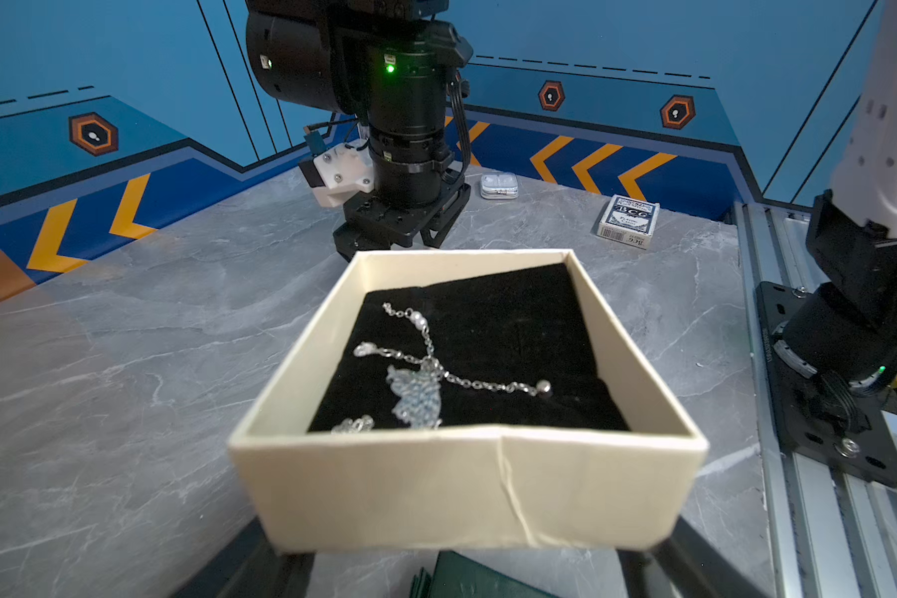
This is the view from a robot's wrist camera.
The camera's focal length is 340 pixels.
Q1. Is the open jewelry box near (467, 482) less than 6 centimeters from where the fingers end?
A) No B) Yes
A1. B) Yes

